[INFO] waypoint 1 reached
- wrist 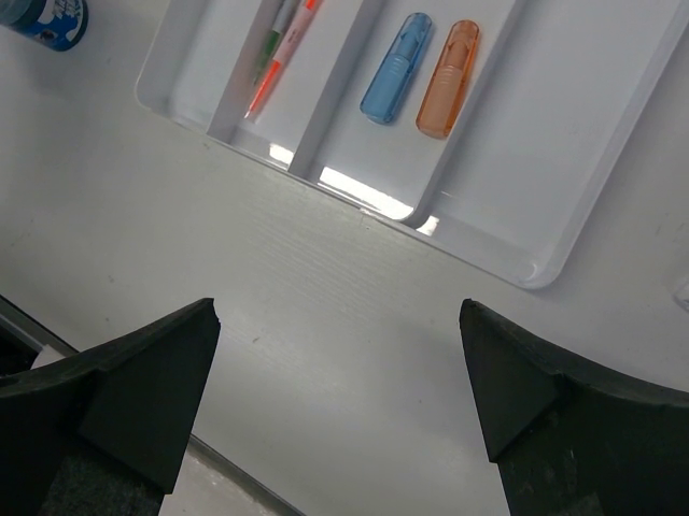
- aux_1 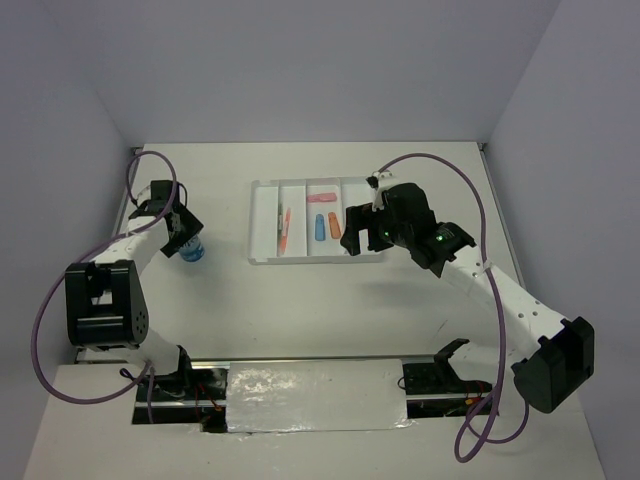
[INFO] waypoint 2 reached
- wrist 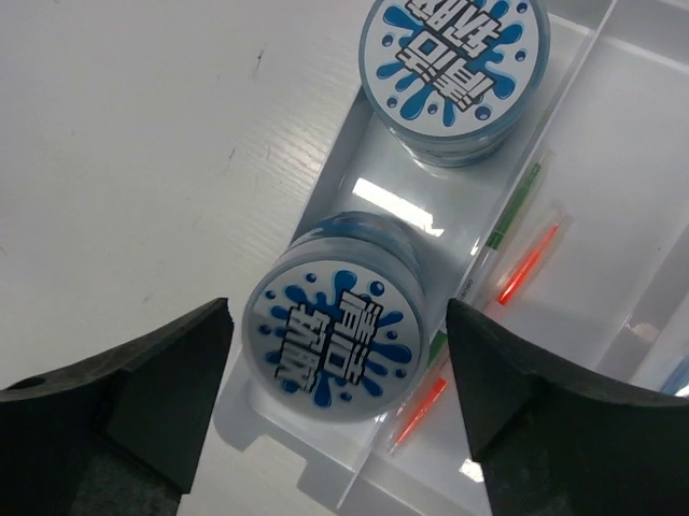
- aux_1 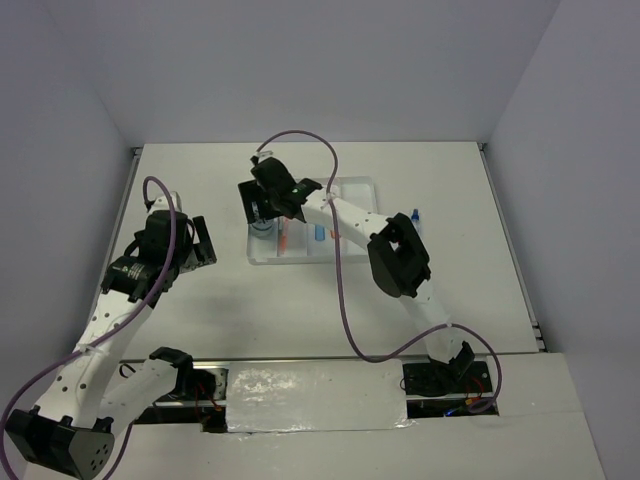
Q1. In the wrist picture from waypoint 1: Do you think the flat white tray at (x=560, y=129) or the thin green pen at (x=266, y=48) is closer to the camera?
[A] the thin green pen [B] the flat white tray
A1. [B]

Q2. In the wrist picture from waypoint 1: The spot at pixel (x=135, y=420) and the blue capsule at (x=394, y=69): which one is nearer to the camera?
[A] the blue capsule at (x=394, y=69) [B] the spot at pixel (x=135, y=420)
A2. [B]

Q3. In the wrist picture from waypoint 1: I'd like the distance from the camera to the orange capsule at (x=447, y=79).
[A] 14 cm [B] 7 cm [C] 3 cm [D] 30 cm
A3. [D]

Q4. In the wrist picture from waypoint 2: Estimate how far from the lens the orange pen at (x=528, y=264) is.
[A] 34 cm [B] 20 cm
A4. [B]

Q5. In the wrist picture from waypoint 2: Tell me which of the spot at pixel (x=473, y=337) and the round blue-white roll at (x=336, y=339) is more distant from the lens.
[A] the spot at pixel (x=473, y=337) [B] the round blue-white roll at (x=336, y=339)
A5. [B]

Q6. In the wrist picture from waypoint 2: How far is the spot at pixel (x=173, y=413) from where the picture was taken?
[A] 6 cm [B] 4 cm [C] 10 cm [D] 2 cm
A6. [C]

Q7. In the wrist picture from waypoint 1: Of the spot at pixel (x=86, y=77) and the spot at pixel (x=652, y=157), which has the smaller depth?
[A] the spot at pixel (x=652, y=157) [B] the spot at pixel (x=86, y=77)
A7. [A]

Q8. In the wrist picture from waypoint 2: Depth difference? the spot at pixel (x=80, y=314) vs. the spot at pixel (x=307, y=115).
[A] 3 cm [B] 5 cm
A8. [B]

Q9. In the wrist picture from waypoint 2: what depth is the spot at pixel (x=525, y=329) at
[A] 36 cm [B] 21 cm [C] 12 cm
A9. [B]

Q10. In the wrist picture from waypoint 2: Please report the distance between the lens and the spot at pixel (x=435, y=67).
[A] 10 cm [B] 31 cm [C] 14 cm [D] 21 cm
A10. [C]

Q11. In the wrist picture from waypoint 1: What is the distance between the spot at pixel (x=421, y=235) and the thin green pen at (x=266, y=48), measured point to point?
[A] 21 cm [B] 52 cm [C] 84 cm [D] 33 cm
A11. [A]

